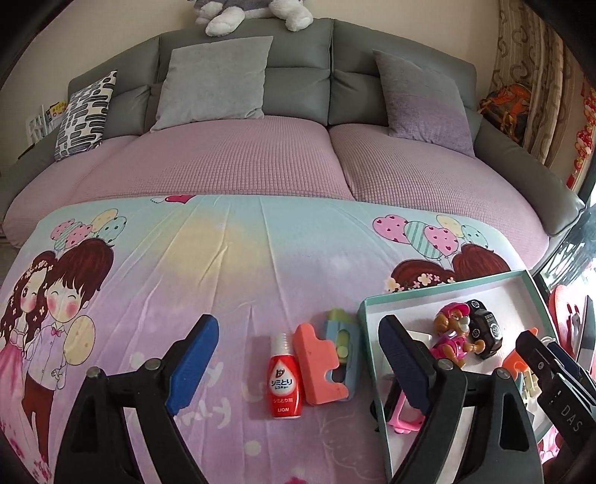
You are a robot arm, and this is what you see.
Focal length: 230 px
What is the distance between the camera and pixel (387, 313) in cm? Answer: 21.1
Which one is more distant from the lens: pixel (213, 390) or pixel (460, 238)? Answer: pixel (460, 238)
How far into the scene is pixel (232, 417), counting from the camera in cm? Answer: 14.5
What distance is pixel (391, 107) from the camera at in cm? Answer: 60.2
